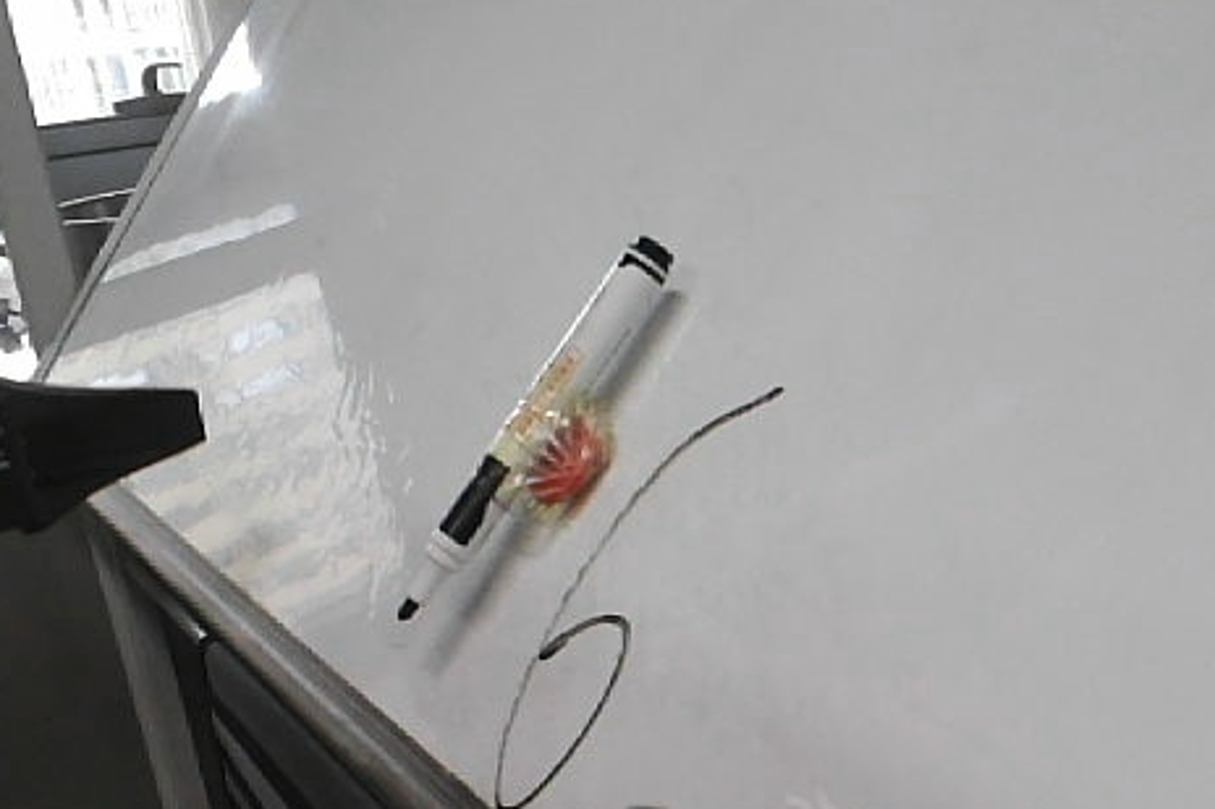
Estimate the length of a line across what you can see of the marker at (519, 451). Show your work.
True size ~ 14.1 cm
Edges: (401, 620), (663, 247)
Size in pixels = sqrt((663 - 401)**2 + (620 - 247)**2) = 456 px
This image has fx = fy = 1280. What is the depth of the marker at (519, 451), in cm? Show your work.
Distance = focal length * true size / size in pixels = 1280 * 14.1 / 456 = 39.6 cm
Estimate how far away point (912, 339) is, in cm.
32.8
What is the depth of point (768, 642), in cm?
32.2
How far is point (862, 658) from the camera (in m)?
0.299
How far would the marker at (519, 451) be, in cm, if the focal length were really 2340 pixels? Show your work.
Distance = focal length * true size / size in pixels = 2340 * 14.1 / 456 = 72.4 cm
